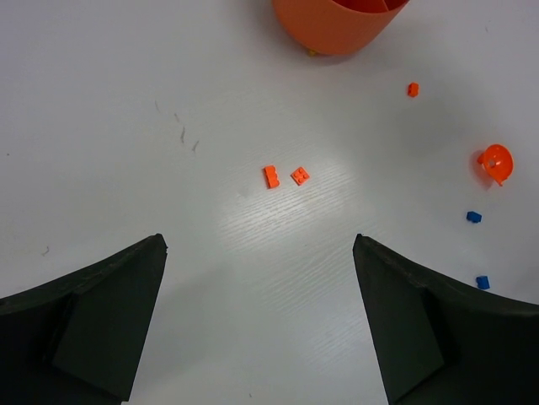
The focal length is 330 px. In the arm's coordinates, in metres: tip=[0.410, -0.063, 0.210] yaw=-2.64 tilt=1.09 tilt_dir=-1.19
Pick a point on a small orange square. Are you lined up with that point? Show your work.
Small orange square: at (300, 176)
Spot straight below the gripper: (222, 260)
Offset right in the image ≈ 0.084 m
Offset up in the image ≈ 0.093 m
Image right, in the arm's axes = (cos(yaw), sin(yaw)) = (cos(-2.64), sin(-2.64)) = (-0.877, -0.481)
Image up, in the arm's axes = (-sin(yaw), cos(yaw)) = (0.481, -0.877)
Move = offset right × image right + offset up × image up = 0.084 × (-0.877, -0.481) + 0.093 × (0.481, -0.877) = (-0.029, -0.122) m
Goal = tip + move = (0.410, -0.063) + (-0.029, -0.122) = (0.381, -0.185) m
Length of the move = √((-0.029)² + (-0.122)²) = 0.125 m
Lined up (within 0.02 m)? 0.125 ≥ 0.02, so no
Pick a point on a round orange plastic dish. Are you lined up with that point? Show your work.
Round orange plastic dish: at (497, 159)
Spot straight below the gripper: (222, 260)
Offset right in the image ≈ 0.357 m
Offset up in the image ≈ 0.131 m
Image right, in the arm's axes = (cos(yaw), sin(yaw)) = (cos(-2.64), sin(-2.64)) = (-0.877, -0.481)
Image up, in the arm's axes = (-sin(yaw), cos(yaw)) = (0.481, -0.877)
Move = offset right × image right + offset up × image up = 0.357 × (-0.877, -0.481) + 0.131 × (0.481, -0.877) = (-0.250, -0.287) m
Goal = tip + move = (0.410, -0.063) + (-0.250, -0.287) = (0.160, -0.350) m
Length of the move = √((-0.250)² + (-0.287)²) = 0.381 m
Lined up (within 0.02 m)? 0.381 ≥ 0.02, so no
